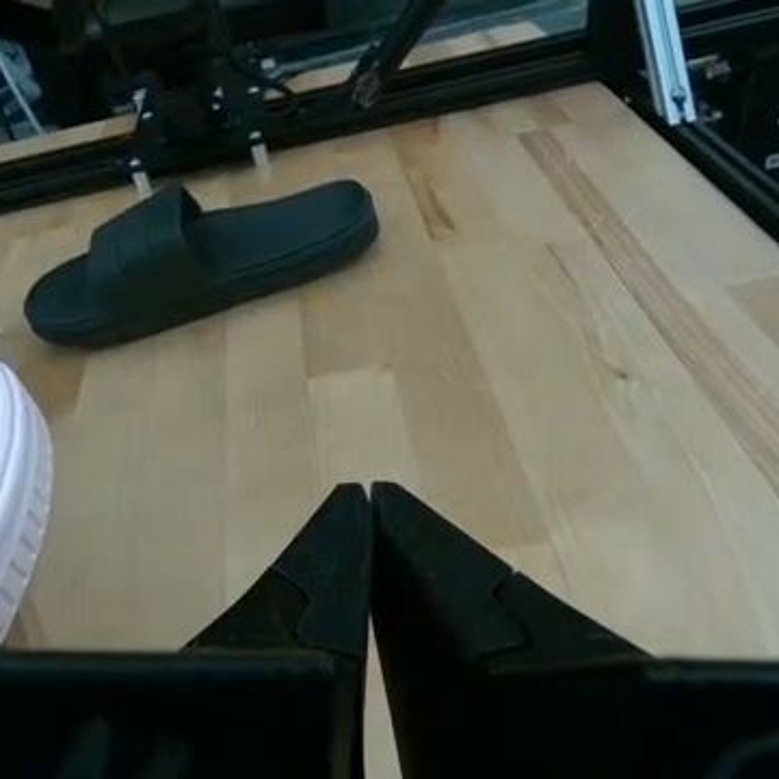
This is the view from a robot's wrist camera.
**Question:** If the camera swivels sideways, in which direction, right or left, is the black slide lost before it is ever centred?
**Answer:** Right.

**Question:** Would the black slide be cut away before the middle if you cropped the photo bit by bit from its left side?
**Answer:** Yes.

